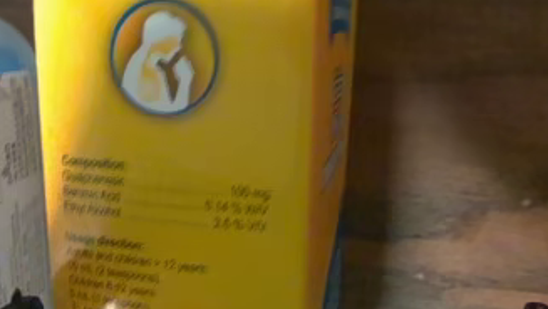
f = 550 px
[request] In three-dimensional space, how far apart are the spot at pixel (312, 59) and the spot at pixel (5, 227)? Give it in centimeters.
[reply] approx. 8.6 cm
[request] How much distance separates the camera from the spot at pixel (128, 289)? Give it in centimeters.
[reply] approx. 8.2 cm
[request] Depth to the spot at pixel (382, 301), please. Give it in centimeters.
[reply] approx. 13.6 cm
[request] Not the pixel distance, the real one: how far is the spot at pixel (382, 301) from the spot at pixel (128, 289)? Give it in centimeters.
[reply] approx. 7.5 cm
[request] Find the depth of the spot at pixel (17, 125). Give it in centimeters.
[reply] approx. 12.3 cm
